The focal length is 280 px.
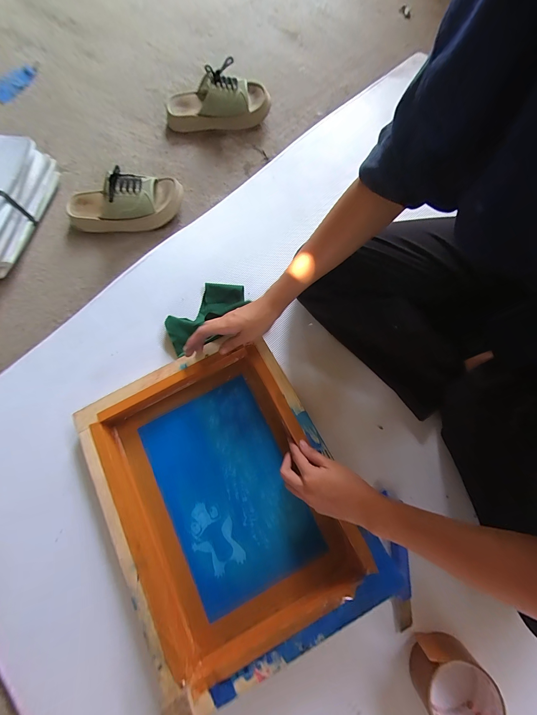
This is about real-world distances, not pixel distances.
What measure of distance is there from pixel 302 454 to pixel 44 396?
45.0 cm

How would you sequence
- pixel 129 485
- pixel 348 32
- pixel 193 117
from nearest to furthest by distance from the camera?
pixel 129 485 → pixel 193 117 → pixel 348 32

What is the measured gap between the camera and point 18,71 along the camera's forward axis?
78.2 cm

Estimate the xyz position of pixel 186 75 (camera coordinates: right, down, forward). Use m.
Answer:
(-0.214, -0.740, 0.738)

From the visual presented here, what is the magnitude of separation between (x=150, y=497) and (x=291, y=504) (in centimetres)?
20.9

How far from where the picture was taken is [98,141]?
69.8 centimetres

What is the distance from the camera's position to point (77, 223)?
590 mm

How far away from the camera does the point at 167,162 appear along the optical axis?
658mm

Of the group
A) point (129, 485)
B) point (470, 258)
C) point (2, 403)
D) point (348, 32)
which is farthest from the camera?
point (348, 32)

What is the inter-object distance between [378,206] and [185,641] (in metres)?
0.589

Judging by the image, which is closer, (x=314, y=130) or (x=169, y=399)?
(x=169, y=399)

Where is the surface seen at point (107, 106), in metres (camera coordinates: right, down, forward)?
(-0.421, -0.658, 0.738)

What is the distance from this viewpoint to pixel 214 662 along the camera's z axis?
0.346 meters

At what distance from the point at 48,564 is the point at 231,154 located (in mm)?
840

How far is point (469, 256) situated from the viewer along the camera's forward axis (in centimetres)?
35.5

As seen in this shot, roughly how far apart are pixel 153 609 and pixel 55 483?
254 millimetres

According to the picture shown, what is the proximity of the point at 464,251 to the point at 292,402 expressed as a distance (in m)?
0.299

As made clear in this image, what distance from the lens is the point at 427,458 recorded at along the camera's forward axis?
0.432m

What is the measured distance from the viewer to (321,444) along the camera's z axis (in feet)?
1.329

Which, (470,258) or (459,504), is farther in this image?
(459,504)

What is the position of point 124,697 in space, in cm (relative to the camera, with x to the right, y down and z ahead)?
(-20.2, 47.8, 39.6)

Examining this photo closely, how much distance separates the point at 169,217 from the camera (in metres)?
0.593

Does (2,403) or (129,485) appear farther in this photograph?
(2,403)
